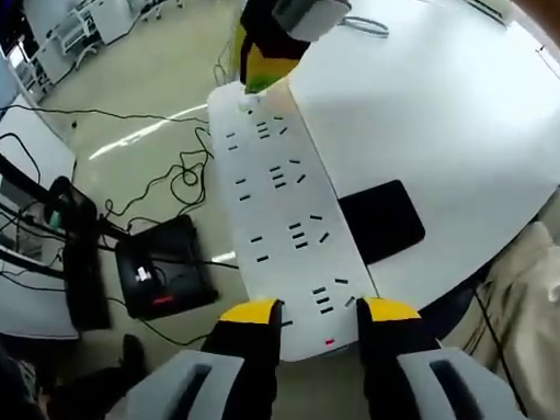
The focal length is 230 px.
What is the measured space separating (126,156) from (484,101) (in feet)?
4.98

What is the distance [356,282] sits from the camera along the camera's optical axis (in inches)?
4.99

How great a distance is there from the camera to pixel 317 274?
0.432 ft

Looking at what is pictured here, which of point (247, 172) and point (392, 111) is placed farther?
point (392, 111)

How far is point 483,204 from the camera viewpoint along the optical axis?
0.488 ft

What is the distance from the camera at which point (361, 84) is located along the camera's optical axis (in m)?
0.20

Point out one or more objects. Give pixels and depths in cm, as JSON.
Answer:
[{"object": "strip", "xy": [280, 218], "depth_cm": 14.6}]

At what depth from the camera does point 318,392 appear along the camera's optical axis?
0.26m

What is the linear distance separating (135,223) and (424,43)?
1242 mm

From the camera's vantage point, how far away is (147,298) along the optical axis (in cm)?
79.9

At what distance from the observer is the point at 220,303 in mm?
851

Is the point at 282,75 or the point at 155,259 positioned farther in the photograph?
the point at 155,259

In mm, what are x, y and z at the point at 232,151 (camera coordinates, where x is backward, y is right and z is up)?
(-167, -36, 43)

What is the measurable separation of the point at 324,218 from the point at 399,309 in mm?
73

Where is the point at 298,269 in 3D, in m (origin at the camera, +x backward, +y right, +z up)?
(-0.134, 0.010, -0.035)

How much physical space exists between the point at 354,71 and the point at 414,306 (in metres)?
0.23

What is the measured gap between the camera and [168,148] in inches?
43.36

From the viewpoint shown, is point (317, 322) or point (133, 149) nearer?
point (317, 322)
